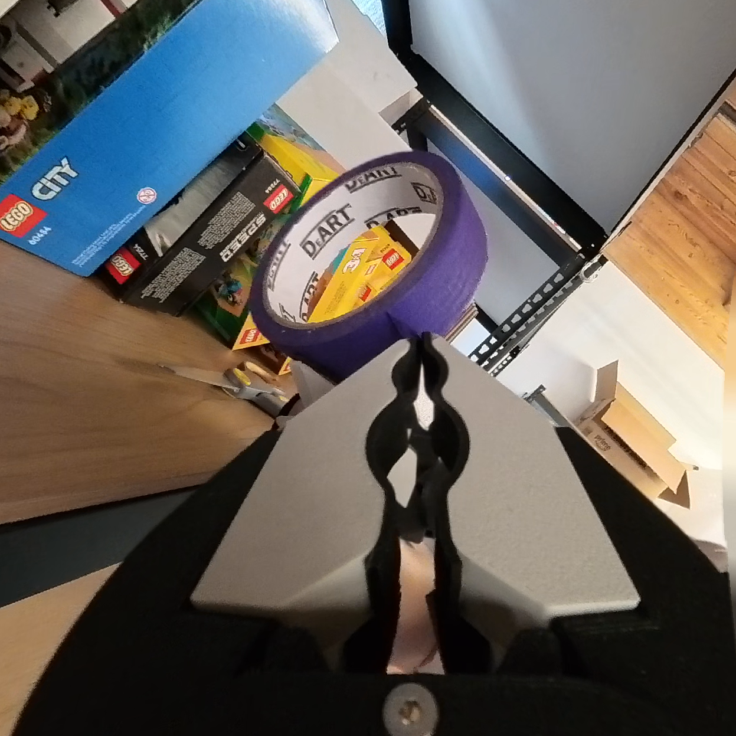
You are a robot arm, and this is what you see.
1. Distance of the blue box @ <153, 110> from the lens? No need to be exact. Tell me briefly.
Maybe 11 inches.
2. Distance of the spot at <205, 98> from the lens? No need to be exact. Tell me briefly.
Maybe 11 inches.
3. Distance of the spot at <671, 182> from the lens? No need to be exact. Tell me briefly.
Maybe 116 inches.
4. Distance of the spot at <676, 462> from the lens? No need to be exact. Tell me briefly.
Maybe 98 inches.
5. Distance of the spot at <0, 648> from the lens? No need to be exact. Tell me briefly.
Maybe 26 inches.
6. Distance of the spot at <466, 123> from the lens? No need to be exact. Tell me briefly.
Maybe 40 inches.
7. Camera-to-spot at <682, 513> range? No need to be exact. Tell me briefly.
Roughly 101 inches.
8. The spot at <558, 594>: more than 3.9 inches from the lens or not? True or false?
false
